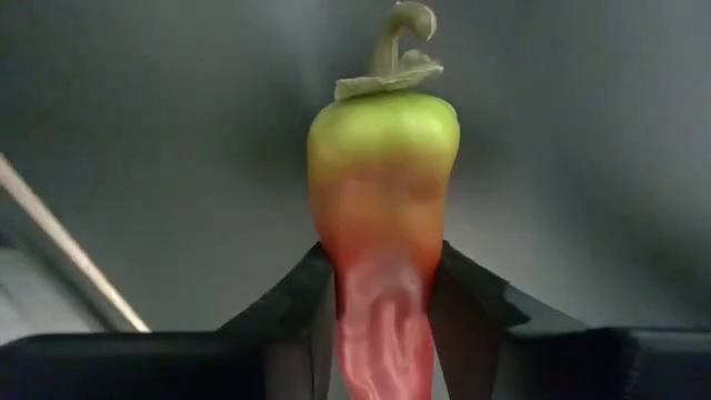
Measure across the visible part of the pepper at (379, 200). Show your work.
Actual size ≈ 3.3 cm
Edge pixels: (310, 200), (444, 200)
Size in the image = 444 - 310 = 134 px
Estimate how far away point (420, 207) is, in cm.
8.5
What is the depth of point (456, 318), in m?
0.08
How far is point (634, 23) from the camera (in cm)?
8.9
